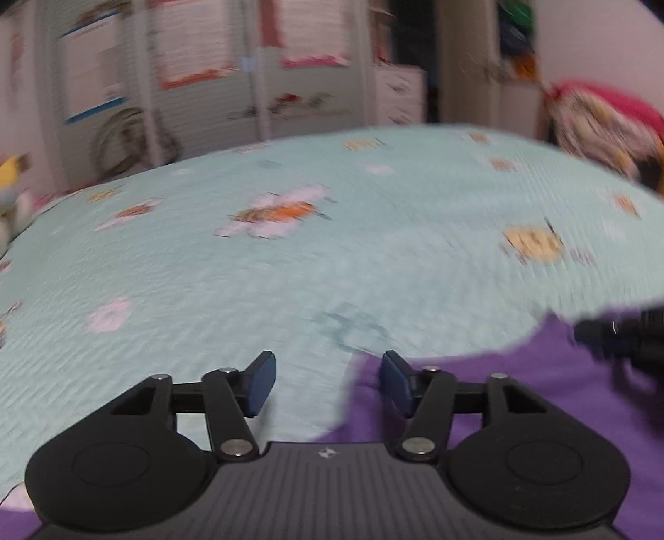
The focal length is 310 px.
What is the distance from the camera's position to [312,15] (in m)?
1.346

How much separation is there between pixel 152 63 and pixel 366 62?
1322 mm

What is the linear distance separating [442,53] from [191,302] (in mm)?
3557

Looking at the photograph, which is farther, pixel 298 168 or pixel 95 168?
pixel 95 168

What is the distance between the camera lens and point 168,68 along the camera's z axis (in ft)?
4.224

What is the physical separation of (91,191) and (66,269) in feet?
2.233

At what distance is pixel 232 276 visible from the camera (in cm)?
29.1

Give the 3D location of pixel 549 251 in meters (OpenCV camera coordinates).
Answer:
(0.259, -0.034, 0.291)

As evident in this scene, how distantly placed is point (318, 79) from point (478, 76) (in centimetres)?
149.0

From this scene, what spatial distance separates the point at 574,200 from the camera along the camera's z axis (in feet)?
1.391

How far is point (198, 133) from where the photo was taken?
1.577 meters

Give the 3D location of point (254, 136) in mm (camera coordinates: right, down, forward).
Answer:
(-441, -875, 1693)

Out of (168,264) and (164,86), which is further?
(164,86)

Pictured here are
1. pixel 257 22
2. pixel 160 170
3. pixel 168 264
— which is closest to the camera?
pixel 168 264

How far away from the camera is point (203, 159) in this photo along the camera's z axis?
85.0 centimetres

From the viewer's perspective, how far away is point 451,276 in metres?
0.262

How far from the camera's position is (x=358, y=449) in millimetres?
61

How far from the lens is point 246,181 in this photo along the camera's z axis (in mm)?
562

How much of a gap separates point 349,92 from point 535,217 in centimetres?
173.0

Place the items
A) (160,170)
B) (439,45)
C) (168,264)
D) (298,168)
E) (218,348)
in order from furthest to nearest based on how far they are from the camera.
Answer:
1. (439,45)
2. (160,170)
3. (298,168)
4. (168,264)
5. (218,348)

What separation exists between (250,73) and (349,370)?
1859 mm

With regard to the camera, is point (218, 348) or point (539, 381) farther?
point (218, 348)

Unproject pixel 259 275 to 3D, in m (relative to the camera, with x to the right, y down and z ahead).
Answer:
(-0.063, -0.005, 0.287)
